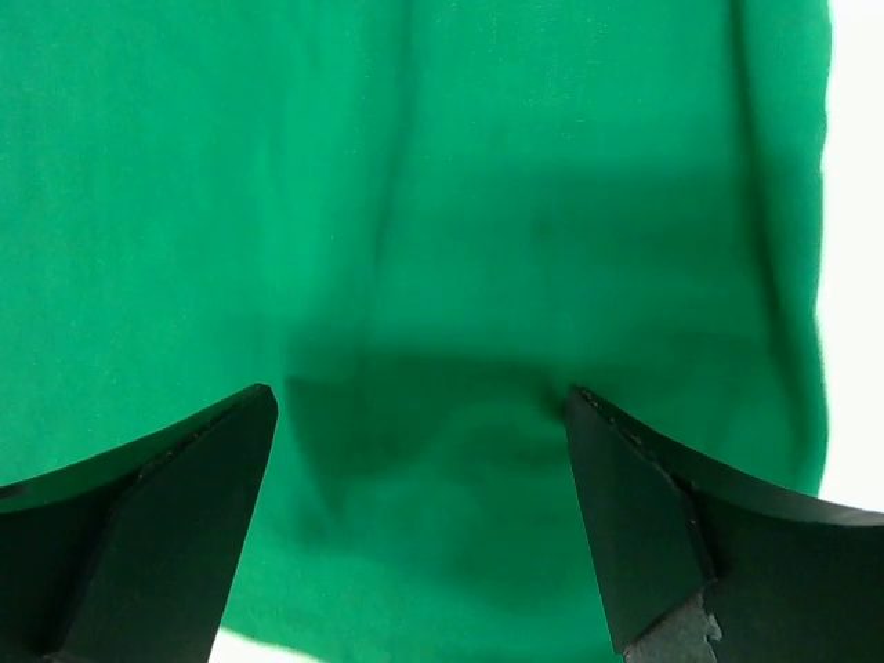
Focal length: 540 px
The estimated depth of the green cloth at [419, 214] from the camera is 5.3 inches.
